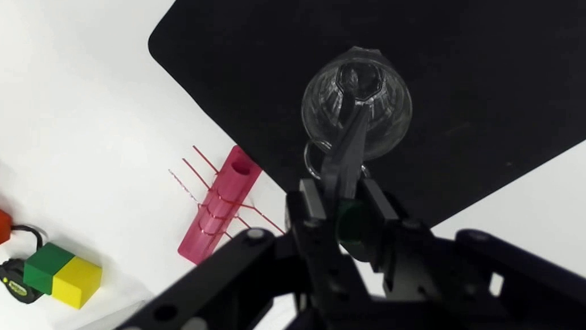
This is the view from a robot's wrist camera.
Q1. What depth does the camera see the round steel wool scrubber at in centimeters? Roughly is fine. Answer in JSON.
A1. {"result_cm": null}

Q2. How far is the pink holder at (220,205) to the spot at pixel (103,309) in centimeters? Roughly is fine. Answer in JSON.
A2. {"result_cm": 34}

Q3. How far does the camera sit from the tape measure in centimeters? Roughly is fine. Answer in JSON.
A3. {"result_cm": 60}

